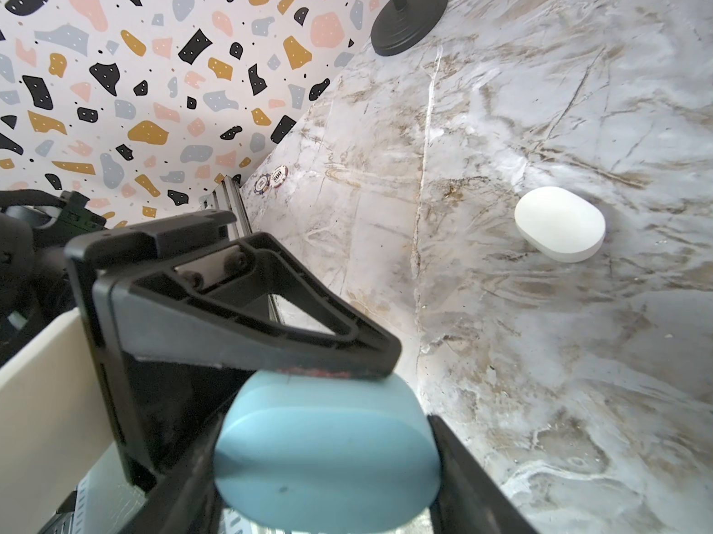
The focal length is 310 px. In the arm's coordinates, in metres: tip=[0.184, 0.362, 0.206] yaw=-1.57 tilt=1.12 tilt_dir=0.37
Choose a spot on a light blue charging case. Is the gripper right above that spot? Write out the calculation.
Light blue charging case: at (328, 455)
Spot straight below the gripper: (328, 433)
Error right in the picture ≈ 0.013 m
Error up in the picture ≈ -0.005 m
Picture right, in the arm's axes = (cos(yaw), sin(yaw)) = (cos(-1.57), sin(-1.57)) = (0.001, -1.000)
Picture up, in the arm's axes = (-sin(yaw), cos(yaw)) = (1.000, 0.001)
Move = error right · picture right + error up · picture up = 0.013 · (0.001, -1.000) + (-0.005) · (1.000, 0.001) = (-0.005, -0.013) m
Target = tip + move = (0.184, 0.362) + (-0.005, -0.013) = (0.179, 0.349) m
Length of the move = √((-0.005)² + (-0.013)²) = 0.014 m
Lined up (within 0.02 m)? 0.014 < 0.02, so yes
